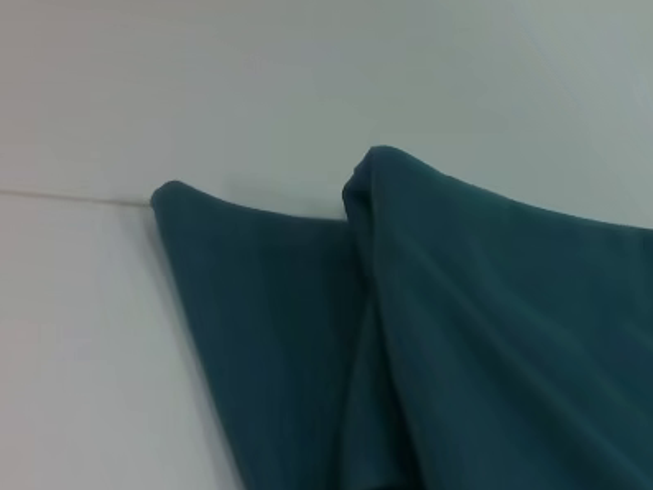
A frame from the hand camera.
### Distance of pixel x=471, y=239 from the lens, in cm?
35.9 centimeters

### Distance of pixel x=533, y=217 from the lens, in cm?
39.3 centimeters

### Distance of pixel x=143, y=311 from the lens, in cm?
29.2 centimeters

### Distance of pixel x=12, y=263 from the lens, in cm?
29.1 centimeters

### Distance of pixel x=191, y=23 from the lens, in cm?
45.7 centimeters

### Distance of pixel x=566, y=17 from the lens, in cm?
64.6 centimeters

